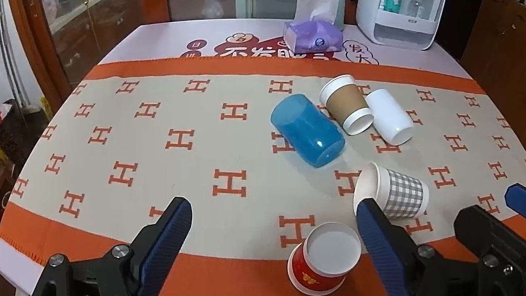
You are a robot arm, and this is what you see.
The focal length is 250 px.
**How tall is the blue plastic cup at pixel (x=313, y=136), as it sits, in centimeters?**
6.2

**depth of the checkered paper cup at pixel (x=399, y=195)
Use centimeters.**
26.8

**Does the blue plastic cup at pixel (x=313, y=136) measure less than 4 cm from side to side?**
no

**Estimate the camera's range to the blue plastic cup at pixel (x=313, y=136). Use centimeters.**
35.0

